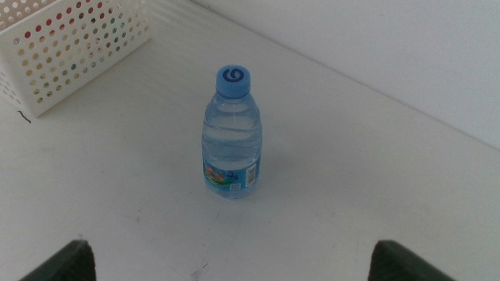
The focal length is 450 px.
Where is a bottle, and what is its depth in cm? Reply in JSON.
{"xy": [233, 137], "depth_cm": 44.0}
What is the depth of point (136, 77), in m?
0.667
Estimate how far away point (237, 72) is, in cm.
40.9
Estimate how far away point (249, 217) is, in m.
0.511
